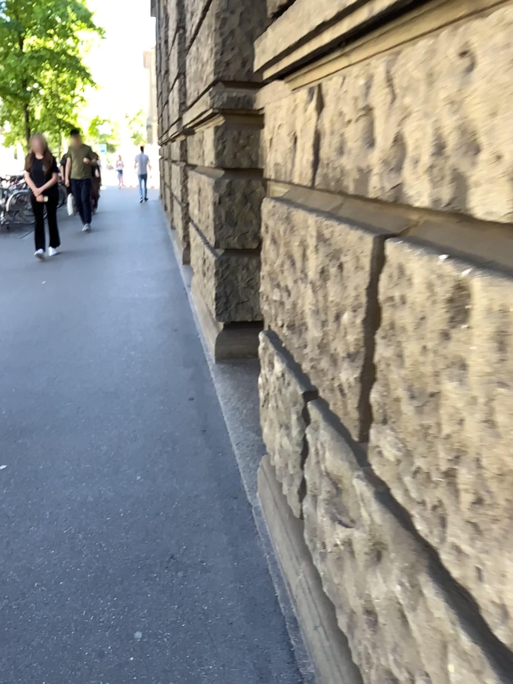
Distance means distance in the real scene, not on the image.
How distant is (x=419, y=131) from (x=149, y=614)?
5.34 ft

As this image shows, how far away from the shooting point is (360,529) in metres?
1.23

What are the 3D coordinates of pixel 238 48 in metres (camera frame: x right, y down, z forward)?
(-0.12, -1.76, 3.45)

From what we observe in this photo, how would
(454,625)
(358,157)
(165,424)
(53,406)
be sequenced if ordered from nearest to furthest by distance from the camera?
(454,625), (358,157), (165,424), (53,406)

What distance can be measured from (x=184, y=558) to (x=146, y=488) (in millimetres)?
504

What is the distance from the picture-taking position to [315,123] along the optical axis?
4.66ft

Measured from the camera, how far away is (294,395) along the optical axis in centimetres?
178

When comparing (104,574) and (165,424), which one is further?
(165,424)

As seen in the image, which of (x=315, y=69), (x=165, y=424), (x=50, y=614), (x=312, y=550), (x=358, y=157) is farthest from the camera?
(x=165, y=424)

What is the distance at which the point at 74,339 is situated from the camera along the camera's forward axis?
4559 mm

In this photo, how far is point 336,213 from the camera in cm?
148

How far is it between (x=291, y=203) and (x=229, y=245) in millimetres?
2105

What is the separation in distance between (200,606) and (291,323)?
96 cm

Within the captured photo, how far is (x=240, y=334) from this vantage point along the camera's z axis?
400 cm

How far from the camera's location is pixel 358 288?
117 cm

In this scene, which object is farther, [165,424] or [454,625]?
[165,424]

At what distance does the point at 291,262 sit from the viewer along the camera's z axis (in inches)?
68.0

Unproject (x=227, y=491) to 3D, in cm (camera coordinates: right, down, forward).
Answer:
(-13, 66, 250)

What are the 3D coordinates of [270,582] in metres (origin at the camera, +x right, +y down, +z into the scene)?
(0.04, 0.83, 1.96)

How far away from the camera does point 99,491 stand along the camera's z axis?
2.48 metres

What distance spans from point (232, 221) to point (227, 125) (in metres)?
0.62

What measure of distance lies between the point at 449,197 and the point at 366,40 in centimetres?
60

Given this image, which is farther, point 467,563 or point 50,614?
point 50,614
